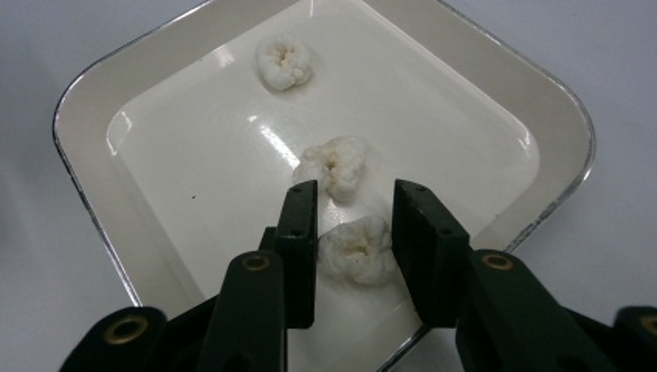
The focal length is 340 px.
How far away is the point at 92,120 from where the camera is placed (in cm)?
13.1

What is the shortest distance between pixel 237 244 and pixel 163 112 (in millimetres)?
68

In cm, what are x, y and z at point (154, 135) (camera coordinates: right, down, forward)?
(-7.0, -2.1, 13.5)

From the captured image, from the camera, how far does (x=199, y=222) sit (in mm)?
118

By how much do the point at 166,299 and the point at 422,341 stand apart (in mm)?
80

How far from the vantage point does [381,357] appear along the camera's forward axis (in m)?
0.091

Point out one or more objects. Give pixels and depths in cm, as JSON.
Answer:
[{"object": "shallow cream tray", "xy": [93, 99], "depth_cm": 13.2}]

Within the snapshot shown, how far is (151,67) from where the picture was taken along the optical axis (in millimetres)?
141

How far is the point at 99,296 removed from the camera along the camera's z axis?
0.364 ft

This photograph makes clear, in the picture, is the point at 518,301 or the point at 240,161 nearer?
the point at 518,301

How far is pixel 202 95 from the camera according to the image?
0.142 m

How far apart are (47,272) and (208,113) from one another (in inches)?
3.13

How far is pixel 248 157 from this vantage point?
12.8cm

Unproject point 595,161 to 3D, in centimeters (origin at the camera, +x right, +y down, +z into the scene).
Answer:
(9.8, -0.9, 12.1)

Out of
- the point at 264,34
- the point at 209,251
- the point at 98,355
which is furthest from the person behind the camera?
the point at 264,34

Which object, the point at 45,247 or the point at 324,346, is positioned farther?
the point at 45,247

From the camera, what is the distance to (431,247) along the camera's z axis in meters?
0.069

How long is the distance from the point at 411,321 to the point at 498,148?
0.232 ft
